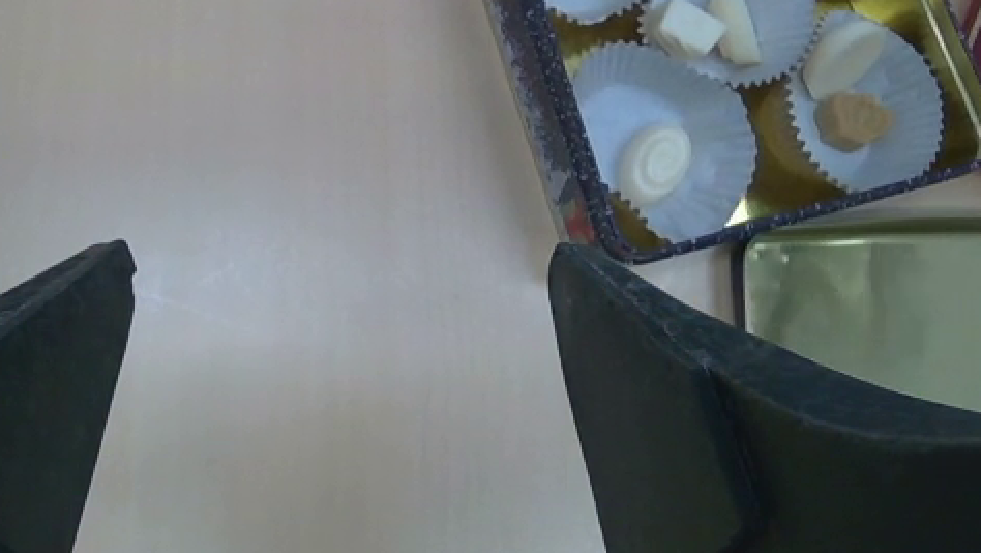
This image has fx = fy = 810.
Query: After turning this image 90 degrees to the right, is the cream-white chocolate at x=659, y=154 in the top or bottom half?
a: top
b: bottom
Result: b
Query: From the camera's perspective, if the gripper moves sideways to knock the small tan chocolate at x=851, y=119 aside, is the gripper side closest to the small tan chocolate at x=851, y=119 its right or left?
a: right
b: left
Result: a
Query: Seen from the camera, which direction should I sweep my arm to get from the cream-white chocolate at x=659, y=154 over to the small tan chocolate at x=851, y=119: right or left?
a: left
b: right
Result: b
